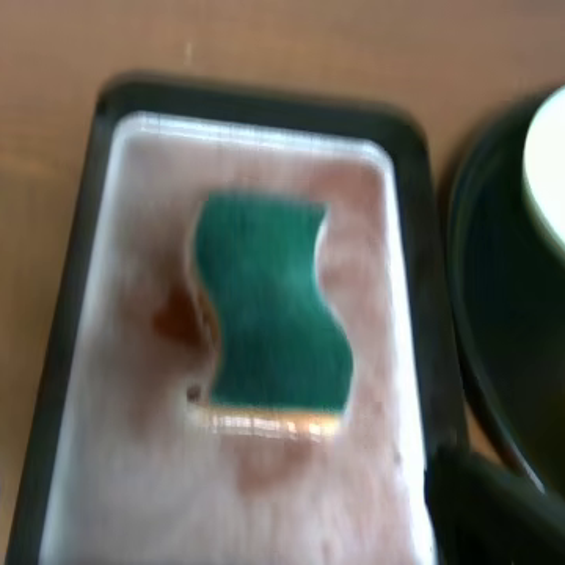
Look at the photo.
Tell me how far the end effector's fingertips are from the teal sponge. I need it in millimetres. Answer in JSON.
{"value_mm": 157}
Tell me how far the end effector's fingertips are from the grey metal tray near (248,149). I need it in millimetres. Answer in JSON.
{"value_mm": 250}
